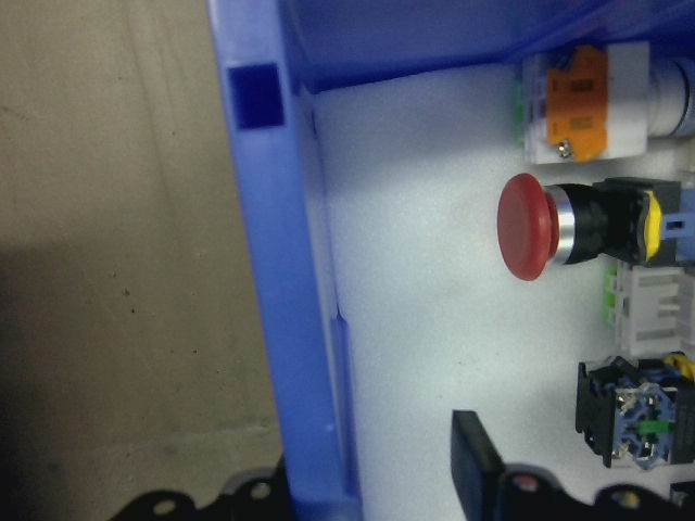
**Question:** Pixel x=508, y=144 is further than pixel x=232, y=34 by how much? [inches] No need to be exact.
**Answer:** 5

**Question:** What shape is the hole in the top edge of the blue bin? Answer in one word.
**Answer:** Square

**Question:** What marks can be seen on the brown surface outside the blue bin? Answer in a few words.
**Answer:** Small dark specks

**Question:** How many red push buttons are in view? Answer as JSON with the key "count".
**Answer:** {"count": 1}

